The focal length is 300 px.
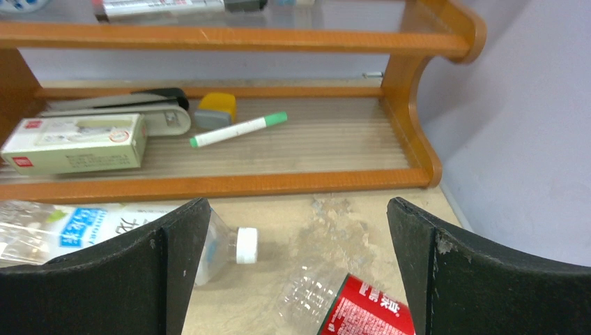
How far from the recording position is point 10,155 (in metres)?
0.27

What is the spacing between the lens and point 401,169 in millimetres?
346

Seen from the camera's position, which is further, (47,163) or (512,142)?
(512,142)

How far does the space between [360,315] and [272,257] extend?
0.365 ft

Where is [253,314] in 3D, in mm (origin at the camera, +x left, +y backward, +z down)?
(40, -249, 119)

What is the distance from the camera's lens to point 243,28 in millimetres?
246

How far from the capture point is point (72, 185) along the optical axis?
29.1 centimetres

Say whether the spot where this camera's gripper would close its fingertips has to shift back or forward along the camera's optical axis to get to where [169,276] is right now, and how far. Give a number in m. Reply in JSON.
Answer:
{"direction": "back", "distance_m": 0.046}

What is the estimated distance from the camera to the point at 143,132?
329 millimetres

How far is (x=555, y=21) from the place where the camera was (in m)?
0.26

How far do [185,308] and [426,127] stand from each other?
430 millimetres

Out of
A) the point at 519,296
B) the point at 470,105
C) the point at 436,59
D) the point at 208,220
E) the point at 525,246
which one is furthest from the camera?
the point at 436,59

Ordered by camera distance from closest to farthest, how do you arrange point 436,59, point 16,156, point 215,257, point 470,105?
1. point 215,257
2. point 16,156
3. point 470,105
4. point 436,59

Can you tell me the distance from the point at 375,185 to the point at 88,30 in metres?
0.29

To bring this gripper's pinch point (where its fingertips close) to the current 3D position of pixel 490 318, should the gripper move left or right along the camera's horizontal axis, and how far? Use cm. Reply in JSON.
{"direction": "right", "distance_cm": 4.6}

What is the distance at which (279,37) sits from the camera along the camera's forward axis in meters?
0.24

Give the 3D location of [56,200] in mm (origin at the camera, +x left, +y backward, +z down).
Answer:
(233, -284, 28)

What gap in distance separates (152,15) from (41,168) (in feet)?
0.61

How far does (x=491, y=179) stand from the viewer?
34.4 centimetres

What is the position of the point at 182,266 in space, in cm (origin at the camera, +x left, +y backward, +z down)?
(4.6, -11.6, 3.7)

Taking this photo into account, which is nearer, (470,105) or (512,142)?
(512,142)

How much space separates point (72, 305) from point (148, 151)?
313 millimetres

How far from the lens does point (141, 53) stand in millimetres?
456

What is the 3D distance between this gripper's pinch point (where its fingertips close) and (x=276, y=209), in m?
0.18

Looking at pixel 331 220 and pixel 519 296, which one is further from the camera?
pixel 331 220

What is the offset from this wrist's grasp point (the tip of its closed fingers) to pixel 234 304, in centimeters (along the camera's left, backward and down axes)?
(5.5, -10.4, 9.7)

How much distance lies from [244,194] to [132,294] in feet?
0.76
